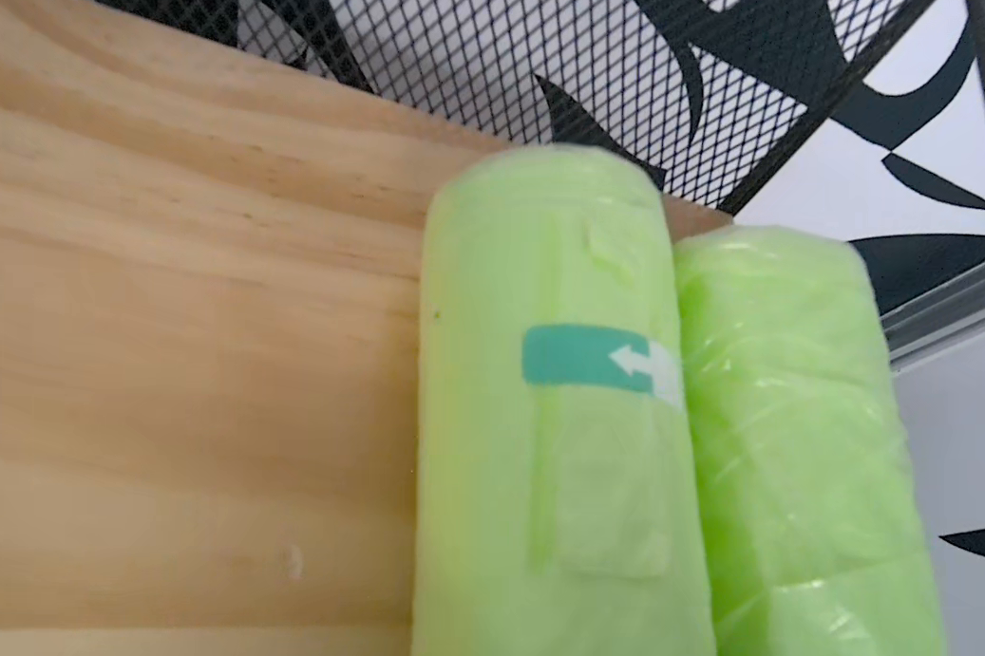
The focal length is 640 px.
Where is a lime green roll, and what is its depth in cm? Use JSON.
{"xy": [558, 525], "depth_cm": 8.3}
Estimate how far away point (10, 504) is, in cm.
9.8
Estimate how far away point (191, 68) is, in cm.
13.5
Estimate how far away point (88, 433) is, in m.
0.10
